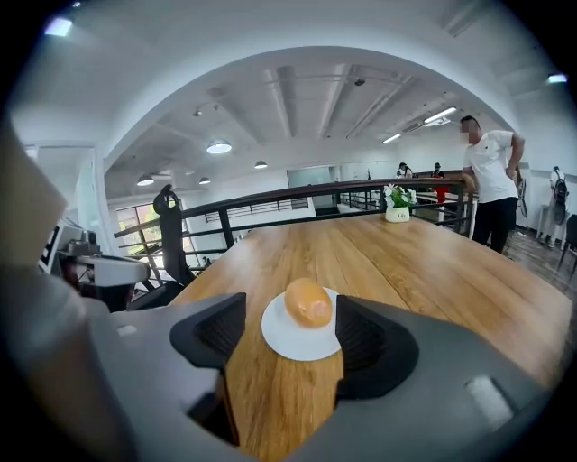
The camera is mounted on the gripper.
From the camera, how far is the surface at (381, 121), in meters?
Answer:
The range from the camera to the surface at (381, 121) is 3.499 m.
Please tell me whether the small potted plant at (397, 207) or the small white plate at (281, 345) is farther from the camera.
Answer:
As for the small potted plant at (397, 207) and the small white plate at (281, 345), the farther away is the small potted plant.
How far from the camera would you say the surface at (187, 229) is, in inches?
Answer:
From the viewpoint of this photo, the surface at (187, 229) is 242.8 in away.
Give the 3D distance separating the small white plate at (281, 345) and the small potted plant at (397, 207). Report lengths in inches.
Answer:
Measured point to point, the small white plate at (281, 345) and the small potted plant at (397, 207) are 28.5 in apart.
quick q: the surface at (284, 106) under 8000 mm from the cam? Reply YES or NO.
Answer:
YES
